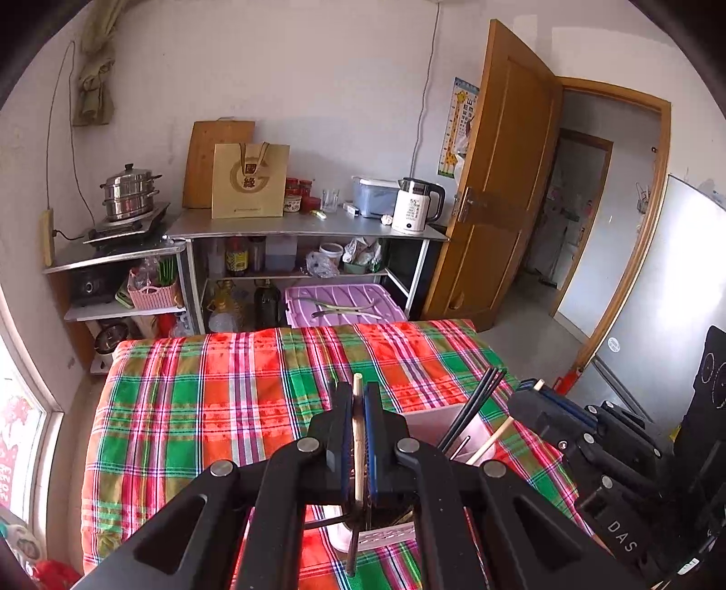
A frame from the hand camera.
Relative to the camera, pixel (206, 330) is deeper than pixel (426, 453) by 45.1 inches.
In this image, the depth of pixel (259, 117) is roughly 40.1 inches.
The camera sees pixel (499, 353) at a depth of 70.2 inches.
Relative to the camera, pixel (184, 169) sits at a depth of 39.9 inches.
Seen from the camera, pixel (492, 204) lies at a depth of 49.1 inches.
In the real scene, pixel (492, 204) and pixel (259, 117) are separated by 48.9 inches, point to point.
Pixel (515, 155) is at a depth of 44.2 inches.
